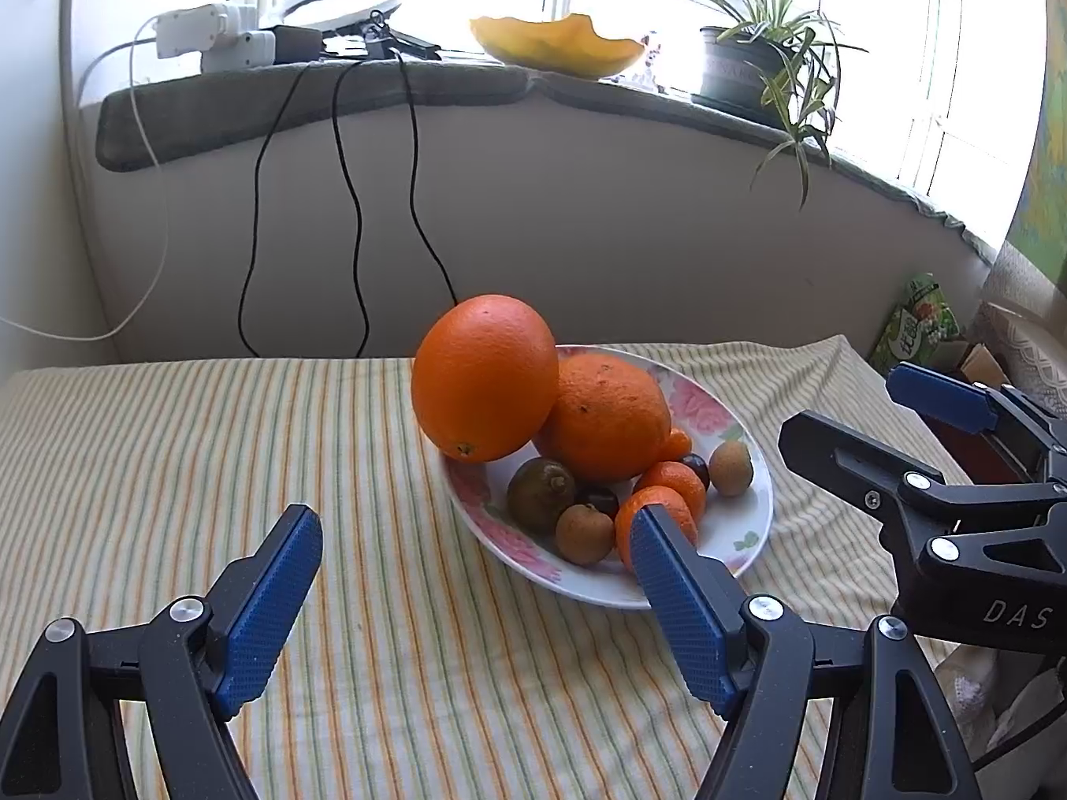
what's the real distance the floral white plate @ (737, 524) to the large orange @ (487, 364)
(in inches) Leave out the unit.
5.8
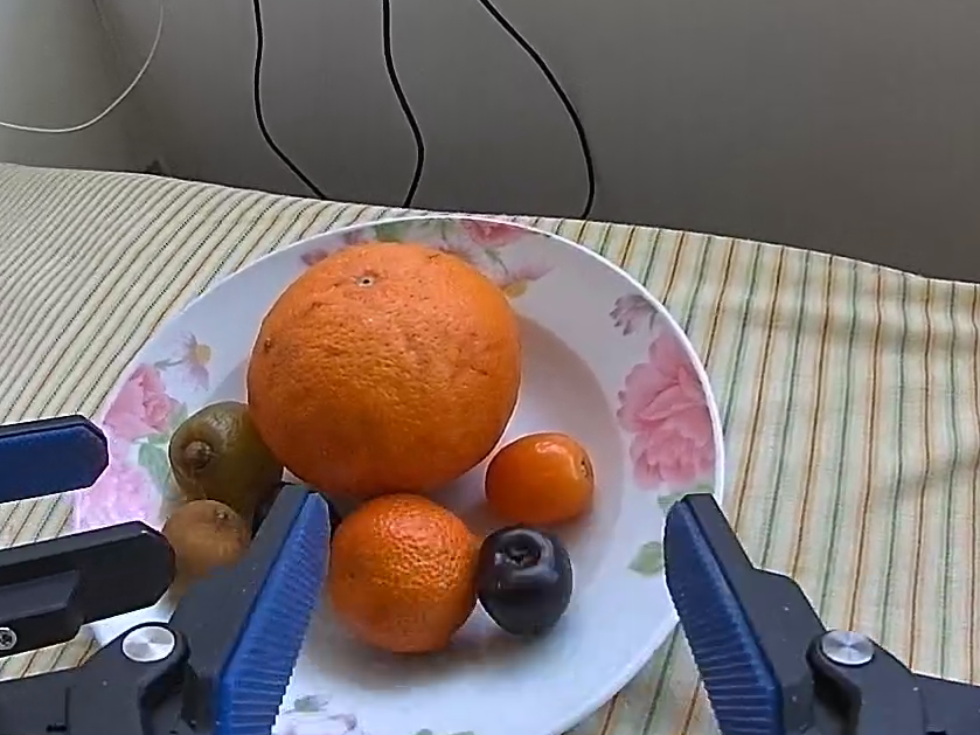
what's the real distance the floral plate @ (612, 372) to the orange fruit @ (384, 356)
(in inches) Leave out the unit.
2.8
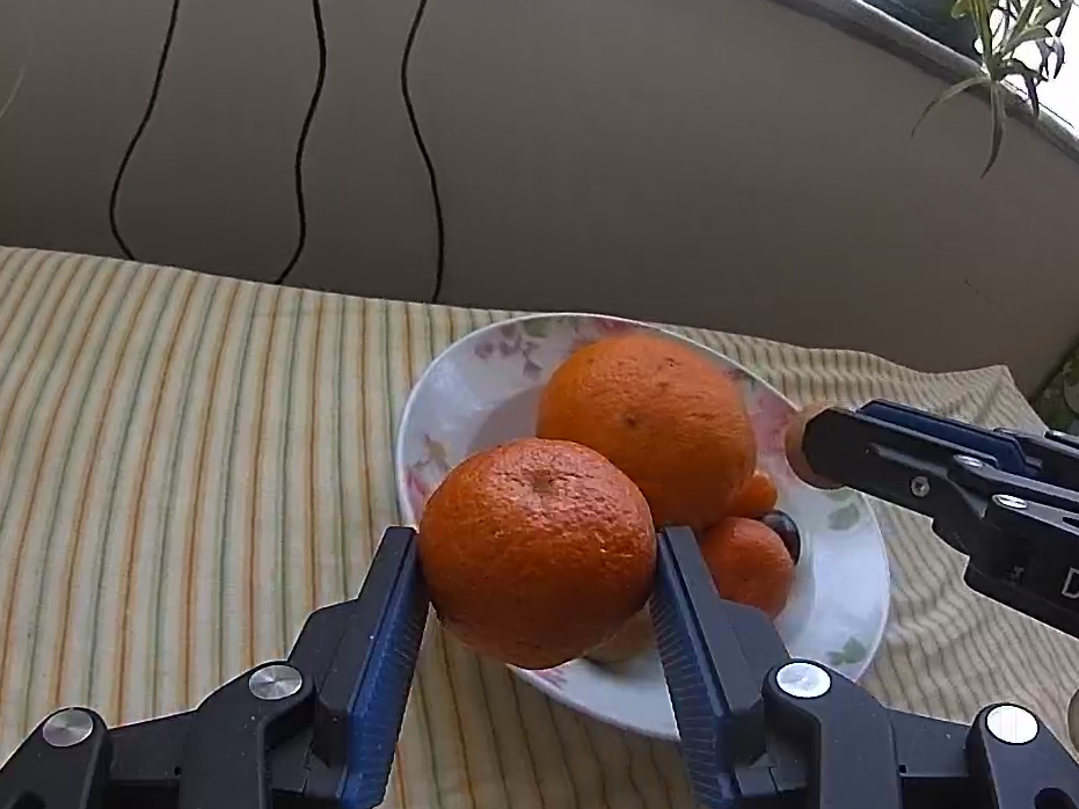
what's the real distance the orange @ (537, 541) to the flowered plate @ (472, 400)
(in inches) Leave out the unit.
5.7
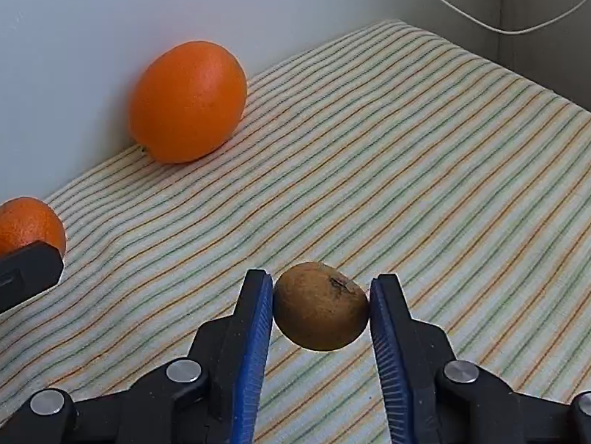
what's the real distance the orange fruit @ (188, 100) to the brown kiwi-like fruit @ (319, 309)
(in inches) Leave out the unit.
6.2
